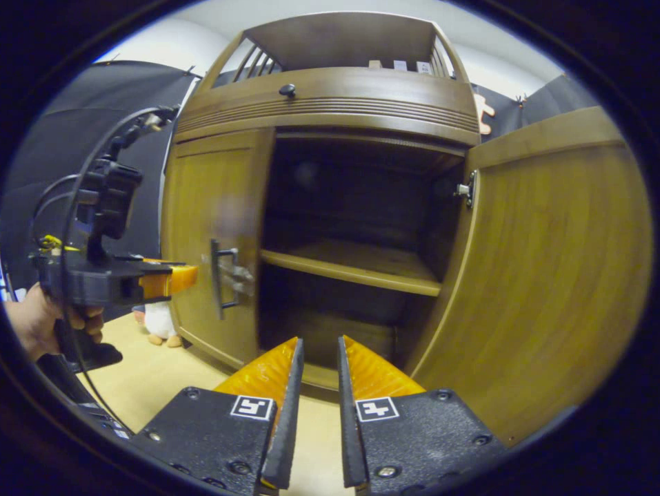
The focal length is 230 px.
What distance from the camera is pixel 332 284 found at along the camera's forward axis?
758 mm

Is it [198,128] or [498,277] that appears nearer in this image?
[498,277]

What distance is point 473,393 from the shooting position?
0.464ft

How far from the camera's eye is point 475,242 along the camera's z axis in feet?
0.74

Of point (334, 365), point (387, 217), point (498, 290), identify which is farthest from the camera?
point (387, 217)

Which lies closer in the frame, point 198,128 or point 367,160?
point 198,128

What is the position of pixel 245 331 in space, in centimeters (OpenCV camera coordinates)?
(-16.6, 18.6, 38.8)

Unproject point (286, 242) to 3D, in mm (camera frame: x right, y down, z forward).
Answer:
(-97, -13, 489)

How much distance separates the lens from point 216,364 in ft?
1.61

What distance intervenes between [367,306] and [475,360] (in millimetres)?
589

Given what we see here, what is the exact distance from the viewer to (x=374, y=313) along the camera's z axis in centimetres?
74.7

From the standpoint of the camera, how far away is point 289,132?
0.31 metres

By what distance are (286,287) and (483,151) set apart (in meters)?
0.76

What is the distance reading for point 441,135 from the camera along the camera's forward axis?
24.3 cm

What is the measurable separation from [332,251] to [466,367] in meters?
0.36

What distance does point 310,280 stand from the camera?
2.535 feet

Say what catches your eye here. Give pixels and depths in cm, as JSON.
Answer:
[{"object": "shoe cabinet", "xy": [335, 103], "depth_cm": 27.3}, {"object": "pale floor", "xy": [156, 376], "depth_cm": 35.8}]

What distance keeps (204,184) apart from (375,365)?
39.4 cm
